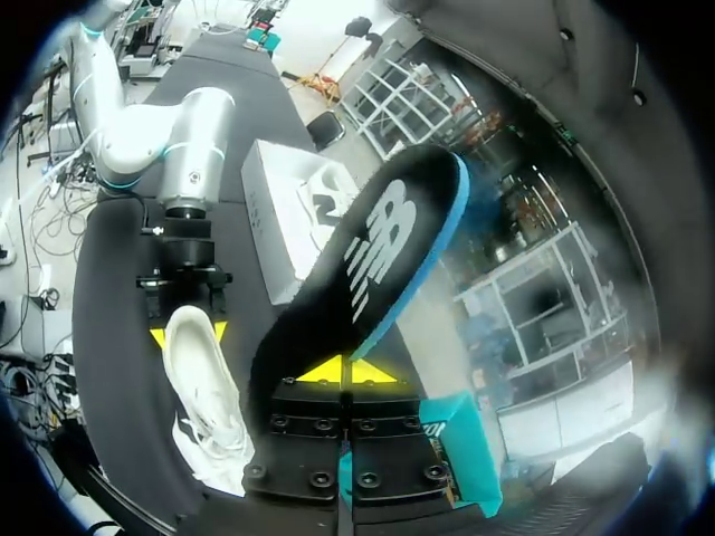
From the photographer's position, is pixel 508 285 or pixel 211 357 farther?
pixel 508 285

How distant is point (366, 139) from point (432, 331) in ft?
11.409

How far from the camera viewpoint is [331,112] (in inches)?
42.27

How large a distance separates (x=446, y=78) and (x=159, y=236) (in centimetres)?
532.0

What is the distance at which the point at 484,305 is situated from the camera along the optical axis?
2.459 metres

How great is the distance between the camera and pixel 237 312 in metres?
0.371

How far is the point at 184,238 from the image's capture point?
229 mm

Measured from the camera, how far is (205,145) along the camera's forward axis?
0.238 m

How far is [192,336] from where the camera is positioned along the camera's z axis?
260mm

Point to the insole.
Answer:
(380, 268)

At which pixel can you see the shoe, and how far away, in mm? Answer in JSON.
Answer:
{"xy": [201, 380], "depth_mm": 251}

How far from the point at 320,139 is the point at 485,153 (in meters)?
4.160

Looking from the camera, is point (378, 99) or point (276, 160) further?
point (378, 99)

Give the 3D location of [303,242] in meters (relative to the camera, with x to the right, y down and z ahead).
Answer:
(-0.110, -0.066, 0.547)

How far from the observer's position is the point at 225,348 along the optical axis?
1.068 ft

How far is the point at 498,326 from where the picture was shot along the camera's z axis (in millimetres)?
2271

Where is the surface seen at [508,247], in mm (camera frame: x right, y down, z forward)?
(2704, -400, 3346)

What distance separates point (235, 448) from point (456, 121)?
3469 millimetres
